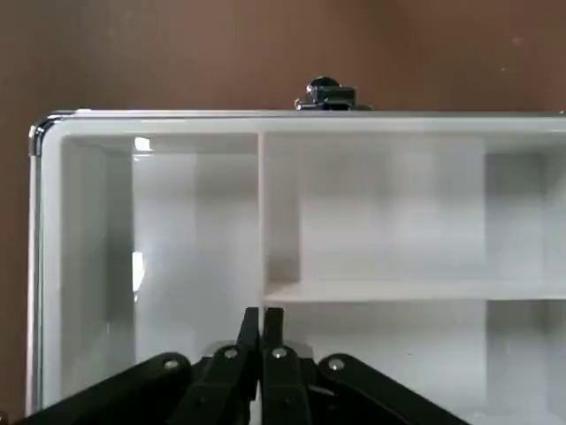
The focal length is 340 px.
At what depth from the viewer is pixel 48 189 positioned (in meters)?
0.13

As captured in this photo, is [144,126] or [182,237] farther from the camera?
[182,237]

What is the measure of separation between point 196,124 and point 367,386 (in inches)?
4.34

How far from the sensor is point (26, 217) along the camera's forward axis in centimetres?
25.1

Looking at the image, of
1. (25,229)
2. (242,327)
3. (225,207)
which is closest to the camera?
(242,327)

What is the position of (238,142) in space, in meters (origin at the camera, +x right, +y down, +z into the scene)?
(-0.020, -0.032, 0.148)

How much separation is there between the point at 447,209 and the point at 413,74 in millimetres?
150

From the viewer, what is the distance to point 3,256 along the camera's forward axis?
24.9 centimetres

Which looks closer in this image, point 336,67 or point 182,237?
point 182,237

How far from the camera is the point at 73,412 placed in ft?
0.27

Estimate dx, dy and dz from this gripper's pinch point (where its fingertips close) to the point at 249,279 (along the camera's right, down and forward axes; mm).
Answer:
(-9, -21, 10)

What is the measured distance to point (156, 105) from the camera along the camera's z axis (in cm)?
25.8

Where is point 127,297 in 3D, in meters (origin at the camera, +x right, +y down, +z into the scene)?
(-0.075, 0.038, 0.163)

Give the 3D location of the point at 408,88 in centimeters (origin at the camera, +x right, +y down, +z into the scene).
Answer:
(9.7, -10.1, 26.7)

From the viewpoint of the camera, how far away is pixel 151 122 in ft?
0.45

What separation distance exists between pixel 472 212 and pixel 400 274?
4.7cm

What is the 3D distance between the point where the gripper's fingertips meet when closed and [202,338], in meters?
0.03

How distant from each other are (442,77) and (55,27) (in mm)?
300

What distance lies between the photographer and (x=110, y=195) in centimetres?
16.1

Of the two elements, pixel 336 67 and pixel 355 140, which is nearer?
pixel 355 140

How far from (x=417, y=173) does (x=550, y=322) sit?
9.8 cm

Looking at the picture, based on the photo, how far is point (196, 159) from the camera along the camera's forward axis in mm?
162

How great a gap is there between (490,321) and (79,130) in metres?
0.20

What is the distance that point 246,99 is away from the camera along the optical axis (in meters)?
0.26

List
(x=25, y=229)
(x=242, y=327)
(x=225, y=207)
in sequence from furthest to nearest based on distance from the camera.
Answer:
(x=25, y=229)
(x=225, y=207)
(x=242, y=327)

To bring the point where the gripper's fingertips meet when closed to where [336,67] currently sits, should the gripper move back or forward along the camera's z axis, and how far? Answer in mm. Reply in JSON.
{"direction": "forward", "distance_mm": 109}

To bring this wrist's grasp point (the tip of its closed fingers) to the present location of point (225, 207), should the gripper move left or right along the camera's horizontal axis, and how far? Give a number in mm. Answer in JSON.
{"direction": "left", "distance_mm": 20}
